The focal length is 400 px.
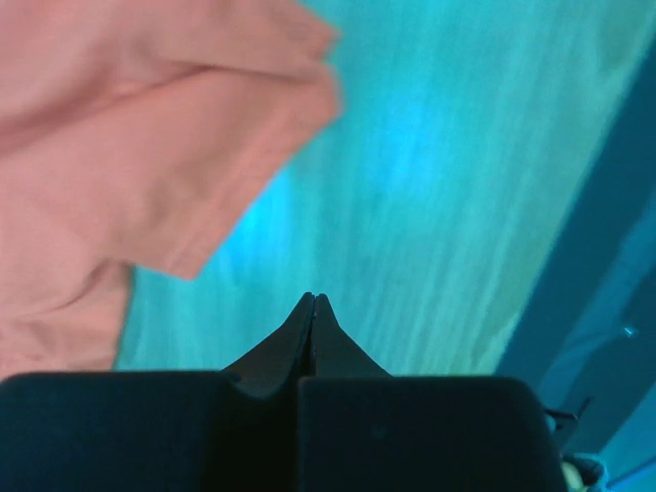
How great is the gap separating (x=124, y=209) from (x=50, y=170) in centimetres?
3.7

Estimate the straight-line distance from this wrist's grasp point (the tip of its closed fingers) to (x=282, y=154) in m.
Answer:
0.081

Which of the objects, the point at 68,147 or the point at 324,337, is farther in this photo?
the point at 68,147

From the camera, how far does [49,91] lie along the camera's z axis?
0.577 feet

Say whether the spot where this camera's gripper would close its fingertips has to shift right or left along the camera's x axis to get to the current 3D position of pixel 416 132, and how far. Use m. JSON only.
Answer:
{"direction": "right", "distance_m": 0.048}

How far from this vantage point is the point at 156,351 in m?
0.254

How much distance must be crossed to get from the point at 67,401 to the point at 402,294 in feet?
0.725

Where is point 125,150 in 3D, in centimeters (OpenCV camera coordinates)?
(-9.8, -4.9, 19.0)

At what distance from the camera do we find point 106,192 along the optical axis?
0.200m

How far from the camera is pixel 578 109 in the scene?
19.5cm

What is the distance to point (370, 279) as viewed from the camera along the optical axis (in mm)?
236

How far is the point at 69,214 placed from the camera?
20.4 centimetres

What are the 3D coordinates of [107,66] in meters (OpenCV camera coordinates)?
(-0.097, -0.081, 0.173)

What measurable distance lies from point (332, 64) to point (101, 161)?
119mm

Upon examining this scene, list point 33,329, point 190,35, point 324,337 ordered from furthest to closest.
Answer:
point 33,329, point 190,35, point 324,337

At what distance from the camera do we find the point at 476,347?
0.270 m

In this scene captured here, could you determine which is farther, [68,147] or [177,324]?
[177,324]

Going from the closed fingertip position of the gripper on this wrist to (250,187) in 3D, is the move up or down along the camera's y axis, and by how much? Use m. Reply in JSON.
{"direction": "up", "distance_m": 0.049}

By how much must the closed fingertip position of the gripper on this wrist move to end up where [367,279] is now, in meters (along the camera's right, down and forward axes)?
(0.027, 0.000, 0.087)

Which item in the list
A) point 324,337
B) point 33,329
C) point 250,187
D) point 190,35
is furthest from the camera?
point 33,329

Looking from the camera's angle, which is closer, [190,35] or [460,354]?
[190,35]

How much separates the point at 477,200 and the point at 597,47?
0.282 feet

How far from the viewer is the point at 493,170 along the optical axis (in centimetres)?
20.8

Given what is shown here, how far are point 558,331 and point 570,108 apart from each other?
14.9cm

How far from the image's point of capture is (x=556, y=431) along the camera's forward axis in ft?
0.986

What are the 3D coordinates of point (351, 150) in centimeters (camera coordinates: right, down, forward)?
(1.0, -5.0, 19.8)

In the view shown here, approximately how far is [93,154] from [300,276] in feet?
0.398
